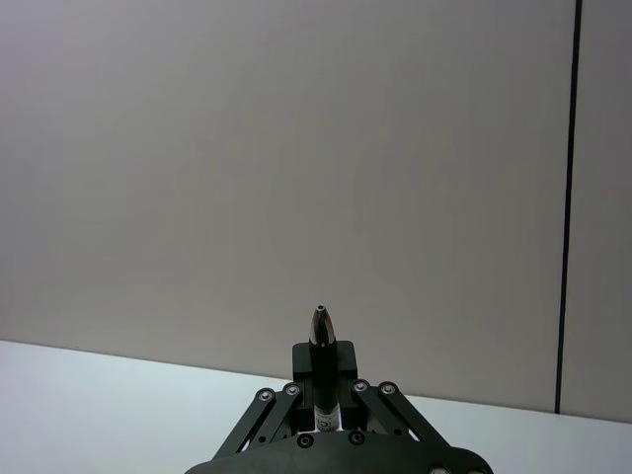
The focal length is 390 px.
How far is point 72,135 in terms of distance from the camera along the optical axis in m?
0.548

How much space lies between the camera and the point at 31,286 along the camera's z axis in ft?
2.298

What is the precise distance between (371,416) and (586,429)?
1.454ft

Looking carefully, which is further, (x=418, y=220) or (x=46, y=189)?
(x=46, y=189)

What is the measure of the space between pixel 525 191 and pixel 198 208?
0.401 metres

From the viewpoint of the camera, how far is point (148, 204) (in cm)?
55.4

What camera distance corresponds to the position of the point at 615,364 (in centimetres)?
40.9

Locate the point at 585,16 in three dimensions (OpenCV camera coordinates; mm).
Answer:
(230, -191, 332)

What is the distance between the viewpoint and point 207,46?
0.451 metres

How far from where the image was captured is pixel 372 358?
0.511m

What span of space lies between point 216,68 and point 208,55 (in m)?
0.016

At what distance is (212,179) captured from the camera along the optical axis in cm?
51.3

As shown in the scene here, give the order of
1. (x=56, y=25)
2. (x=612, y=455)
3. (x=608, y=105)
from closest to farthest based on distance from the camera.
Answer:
(x=608, y=105) → (x=612, y=455) → (x=56, y=25)

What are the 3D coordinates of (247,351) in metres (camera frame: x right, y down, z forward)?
(-0.106, 0.171, 0.582)

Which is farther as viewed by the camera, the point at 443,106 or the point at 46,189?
the point at 46,189

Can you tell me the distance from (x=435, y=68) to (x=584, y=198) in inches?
7.59

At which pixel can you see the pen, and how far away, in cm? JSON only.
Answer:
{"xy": [322, 371], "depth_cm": 15.0}

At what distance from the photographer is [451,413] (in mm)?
479
